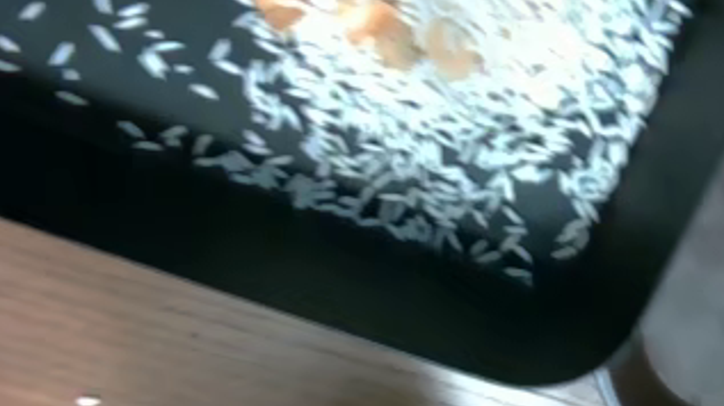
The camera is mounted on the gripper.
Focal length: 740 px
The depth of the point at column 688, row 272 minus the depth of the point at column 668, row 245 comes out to 3.4 cm.
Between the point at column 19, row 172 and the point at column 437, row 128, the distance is 9.9 cm.
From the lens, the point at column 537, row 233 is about 19.3 cm away.
